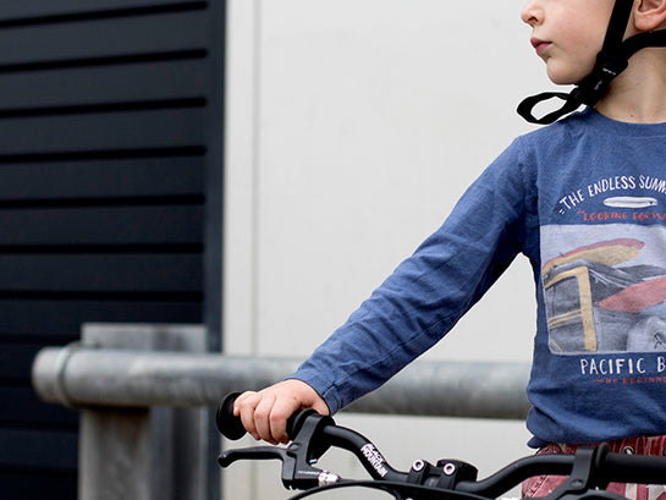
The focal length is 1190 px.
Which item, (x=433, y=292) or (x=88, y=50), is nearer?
(x=433, y=292)

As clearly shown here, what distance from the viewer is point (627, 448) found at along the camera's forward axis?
1.60m

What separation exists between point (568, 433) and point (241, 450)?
0.50 meters

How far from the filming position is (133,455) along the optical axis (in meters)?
3.32

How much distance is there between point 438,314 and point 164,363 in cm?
165

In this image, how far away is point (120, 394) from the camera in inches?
126

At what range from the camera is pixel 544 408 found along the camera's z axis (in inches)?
65.8

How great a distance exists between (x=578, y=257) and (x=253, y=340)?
7.94 ft

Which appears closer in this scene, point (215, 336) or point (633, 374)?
point (633, 374)

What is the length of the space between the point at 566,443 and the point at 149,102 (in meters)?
3.18

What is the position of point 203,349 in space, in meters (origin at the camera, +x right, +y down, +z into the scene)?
(-0.37, 0.28, 3.44)

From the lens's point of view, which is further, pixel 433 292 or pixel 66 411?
pixel 66 411

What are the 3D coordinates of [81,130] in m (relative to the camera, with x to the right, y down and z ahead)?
(-0.98, -0.47, 4.72)

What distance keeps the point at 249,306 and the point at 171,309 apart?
0.59 meters

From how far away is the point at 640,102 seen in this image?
68.2 inches

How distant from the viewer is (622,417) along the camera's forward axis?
160cm

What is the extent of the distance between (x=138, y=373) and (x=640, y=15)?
1.89 metres

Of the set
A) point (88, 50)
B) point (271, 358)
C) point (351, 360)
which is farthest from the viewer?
point (88, 50)

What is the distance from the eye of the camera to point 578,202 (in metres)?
1.65

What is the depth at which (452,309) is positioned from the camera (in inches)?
66.1

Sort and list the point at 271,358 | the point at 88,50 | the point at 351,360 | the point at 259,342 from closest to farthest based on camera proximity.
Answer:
the point at 351,360, the point at 271,358, the point at 259,342, the point at 88,50

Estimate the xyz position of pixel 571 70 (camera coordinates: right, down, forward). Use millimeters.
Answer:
(344, -260, 1693)

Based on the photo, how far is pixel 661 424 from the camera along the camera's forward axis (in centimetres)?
159
